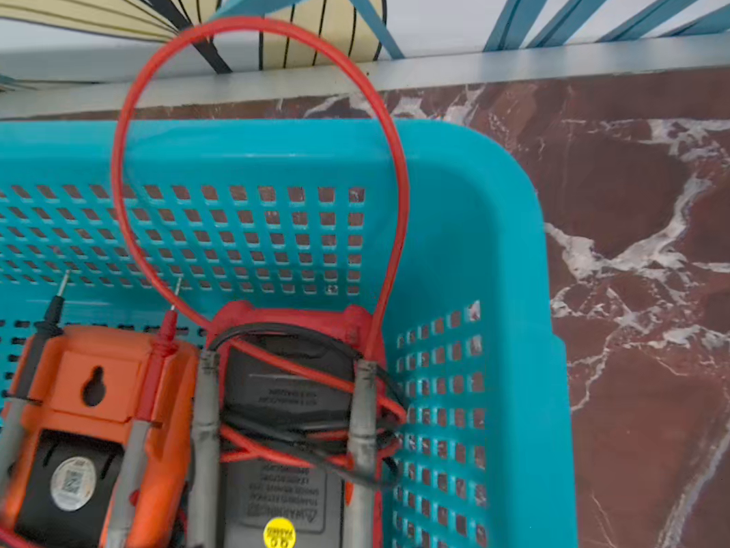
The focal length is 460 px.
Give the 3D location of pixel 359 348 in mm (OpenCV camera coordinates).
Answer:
(-3, 27, 175)

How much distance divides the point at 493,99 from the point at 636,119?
75 mm

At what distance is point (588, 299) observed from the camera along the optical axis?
249 mm

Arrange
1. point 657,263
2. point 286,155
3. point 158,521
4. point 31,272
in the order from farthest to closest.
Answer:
point 657,263
point 31,272
point 158,521
point 286,155

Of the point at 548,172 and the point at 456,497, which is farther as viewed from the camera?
the point at 548,172

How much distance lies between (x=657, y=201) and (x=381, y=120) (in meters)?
0.19

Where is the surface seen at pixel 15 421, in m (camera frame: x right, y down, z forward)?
(-0.152, 0.060, 0.176)

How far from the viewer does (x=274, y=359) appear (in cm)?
16.7

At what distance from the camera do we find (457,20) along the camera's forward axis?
28.7 cm

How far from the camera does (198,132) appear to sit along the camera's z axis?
0.487 ft

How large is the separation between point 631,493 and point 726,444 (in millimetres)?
48

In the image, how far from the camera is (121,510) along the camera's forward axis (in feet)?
0.53

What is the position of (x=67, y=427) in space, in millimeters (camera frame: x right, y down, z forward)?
(-132, 63, 182)

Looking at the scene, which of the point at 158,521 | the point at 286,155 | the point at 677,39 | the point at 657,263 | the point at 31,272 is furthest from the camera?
the point at 677,39

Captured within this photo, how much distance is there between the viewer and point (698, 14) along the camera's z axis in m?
0.30

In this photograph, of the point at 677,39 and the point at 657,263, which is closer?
the point at 657,263

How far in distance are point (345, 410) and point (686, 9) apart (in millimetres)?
292

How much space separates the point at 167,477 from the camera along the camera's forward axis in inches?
6.87

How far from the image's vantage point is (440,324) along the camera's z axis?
18.1 centimetres

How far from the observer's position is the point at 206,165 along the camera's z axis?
0.490ft

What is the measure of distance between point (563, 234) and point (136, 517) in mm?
238

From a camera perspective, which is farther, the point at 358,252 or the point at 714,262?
the point at 714,262

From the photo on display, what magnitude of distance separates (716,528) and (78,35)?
1.331 ft
